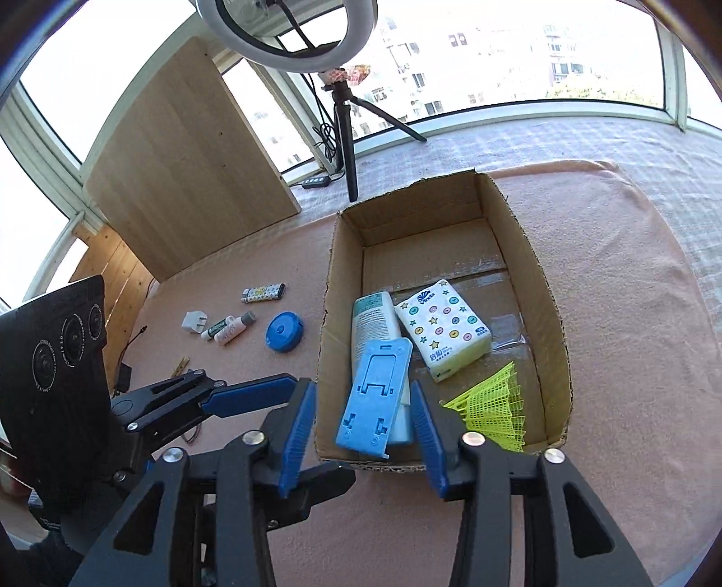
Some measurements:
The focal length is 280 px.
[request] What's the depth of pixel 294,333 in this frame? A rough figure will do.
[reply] 0.31 m
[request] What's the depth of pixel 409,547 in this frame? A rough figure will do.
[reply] 0.16 m
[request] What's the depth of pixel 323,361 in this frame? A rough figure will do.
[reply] 0.21 m
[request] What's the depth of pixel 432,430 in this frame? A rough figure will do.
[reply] 0.08 m
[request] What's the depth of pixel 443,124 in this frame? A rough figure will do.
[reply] 0.42 m
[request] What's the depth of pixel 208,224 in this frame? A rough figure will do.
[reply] 0.51 m
